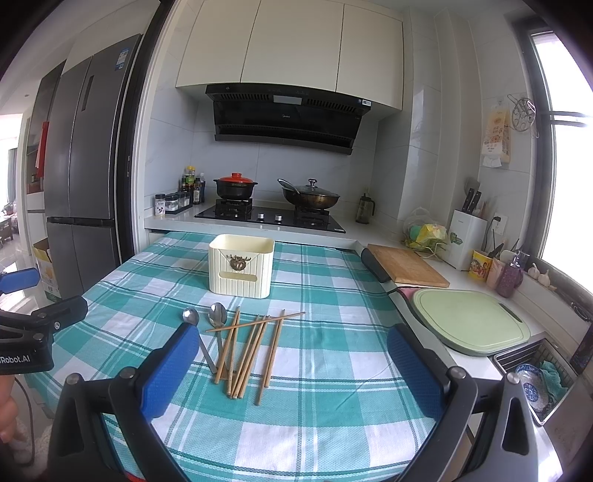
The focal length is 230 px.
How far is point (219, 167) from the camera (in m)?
1.415
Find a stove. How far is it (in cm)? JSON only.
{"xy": [244, 211], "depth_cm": 119.7}
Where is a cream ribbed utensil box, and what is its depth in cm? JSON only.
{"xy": [239, 261], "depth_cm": 53.4}
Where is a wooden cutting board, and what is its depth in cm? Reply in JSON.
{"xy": [406, 268], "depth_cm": 68.5}
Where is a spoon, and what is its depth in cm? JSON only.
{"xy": [190, 315], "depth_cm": 43.8}
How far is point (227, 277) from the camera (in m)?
0.551
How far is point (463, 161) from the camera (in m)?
0.785
